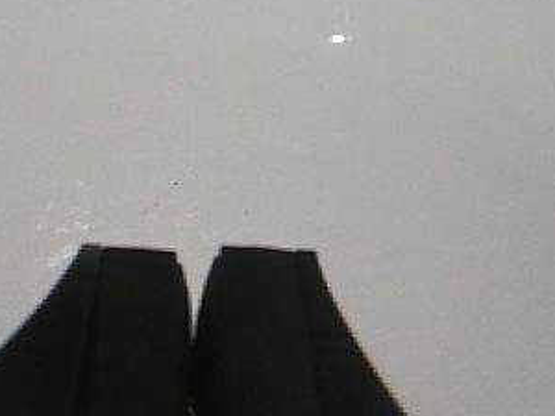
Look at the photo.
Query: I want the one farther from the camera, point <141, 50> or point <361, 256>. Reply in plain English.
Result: My answer is point <141, 50>.
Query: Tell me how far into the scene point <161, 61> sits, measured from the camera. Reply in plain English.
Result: I'd estimate 22.0 in.
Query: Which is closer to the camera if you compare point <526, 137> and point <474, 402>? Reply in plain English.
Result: Point <474, 402> is closer.
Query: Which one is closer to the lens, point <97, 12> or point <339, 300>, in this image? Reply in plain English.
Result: The closer one is point <339, 300>.
